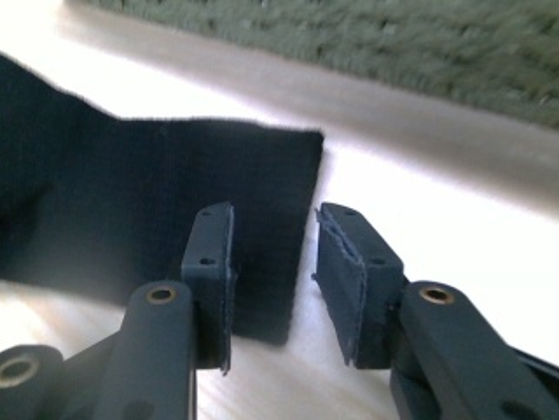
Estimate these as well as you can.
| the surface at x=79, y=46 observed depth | 0.19 meters |
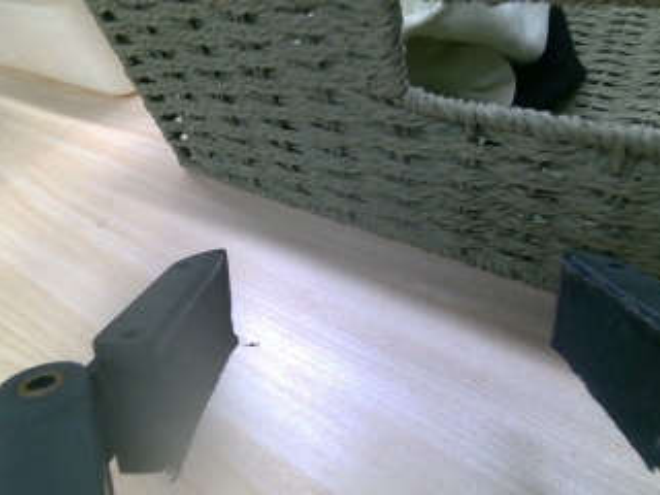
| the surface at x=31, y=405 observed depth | 0.06 meters |
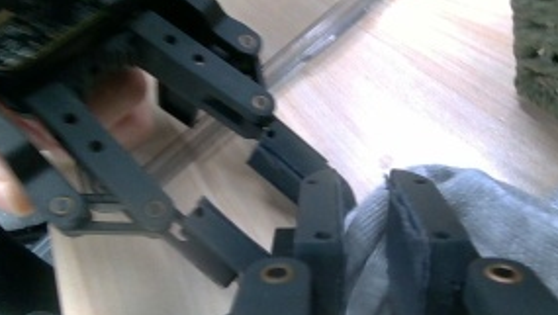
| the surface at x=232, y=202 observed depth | 0.19 meters |
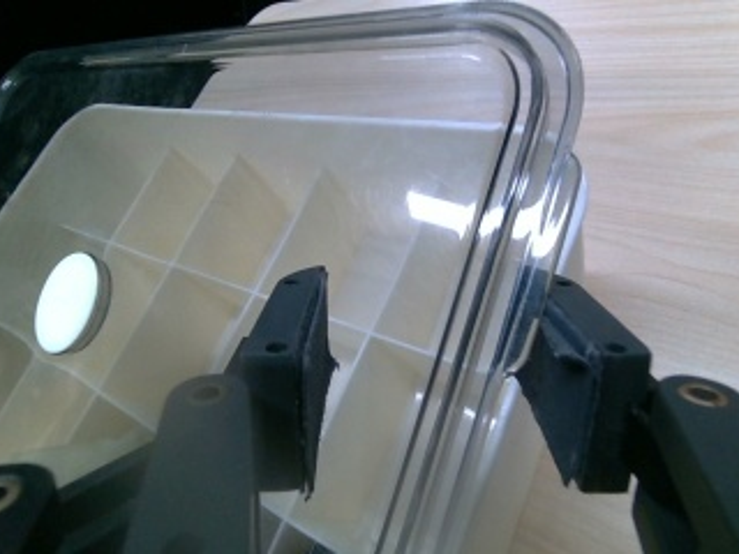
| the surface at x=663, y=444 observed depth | 0.06 meters |
